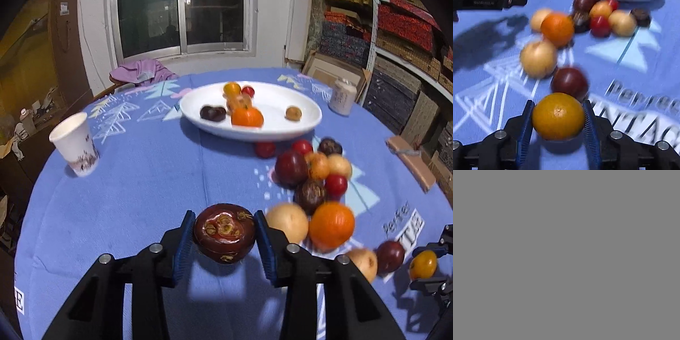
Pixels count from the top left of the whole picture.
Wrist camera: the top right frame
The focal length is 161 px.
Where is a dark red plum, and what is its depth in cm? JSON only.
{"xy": [569, 84], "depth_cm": 14.6}
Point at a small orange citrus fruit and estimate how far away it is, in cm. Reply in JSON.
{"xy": [558, 116], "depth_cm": 9.8}
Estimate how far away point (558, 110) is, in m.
0.10
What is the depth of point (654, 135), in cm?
12.5
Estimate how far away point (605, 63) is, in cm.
20.1
